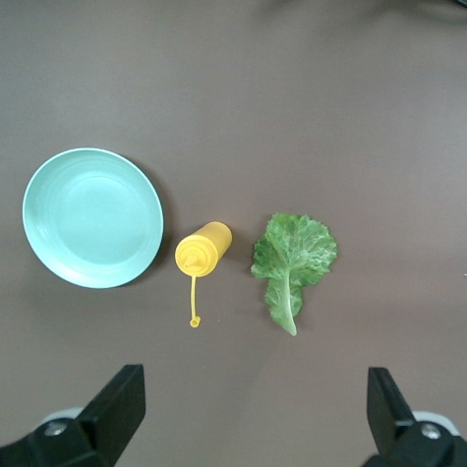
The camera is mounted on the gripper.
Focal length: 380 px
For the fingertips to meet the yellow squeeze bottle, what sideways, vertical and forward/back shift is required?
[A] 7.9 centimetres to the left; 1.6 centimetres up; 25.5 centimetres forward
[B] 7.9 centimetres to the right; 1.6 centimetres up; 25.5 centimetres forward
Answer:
[A]
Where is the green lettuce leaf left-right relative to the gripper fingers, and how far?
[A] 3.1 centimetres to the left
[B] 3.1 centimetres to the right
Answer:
[B]
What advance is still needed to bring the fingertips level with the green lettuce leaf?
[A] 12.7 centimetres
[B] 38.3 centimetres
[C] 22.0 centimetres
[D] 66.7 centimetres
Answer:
[B]
